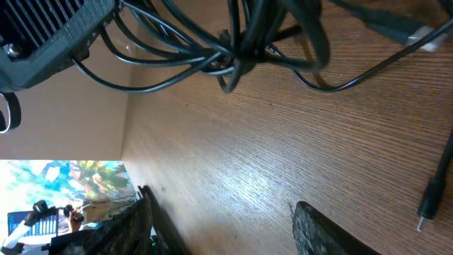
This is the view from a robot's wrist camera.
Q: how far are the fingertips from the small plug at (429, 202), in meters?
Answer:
0.113 meters
